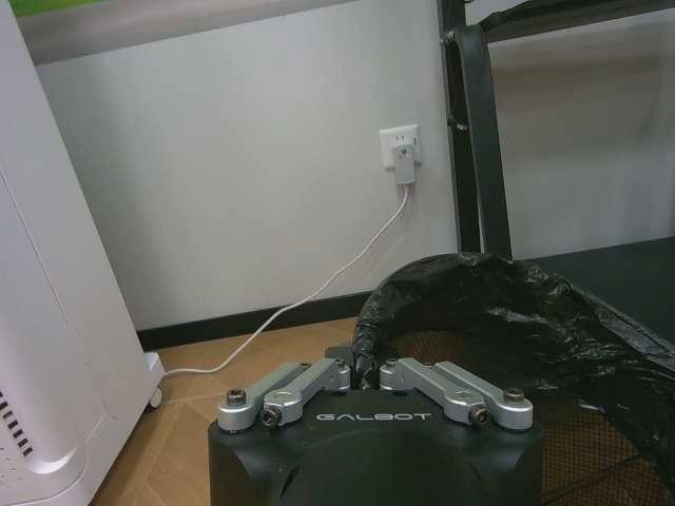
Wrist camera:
Question: I want to know how far the point at (153, 257) is from the camera.
Answer: Roughly 99.2 centimeters.

Question: Roughly how far is the point at (58, 39) from the point at (153, 257) in the actual scene?
Answer: ~48.4 centimeters

Question: Please tell me the depth of the point at (164, 36) as seen from the camera.
Answer: 83.2 centimeters.

Question: Does the point at (220, 376) appear closer to the camera than the point at (162, 424) in this picture? True or false?
Answer: False

Question: The point at (569, 103) — depth?
Answer: The depth is 89.6 centimeters.

Question: Along the viewing direction, how far away is the point at (58, 39)?
Answer: Close to 82.8 centimeters.

Question: Depth of the point at (69, 34) from the viewer?
Answer: That's 82.5 centimeters.

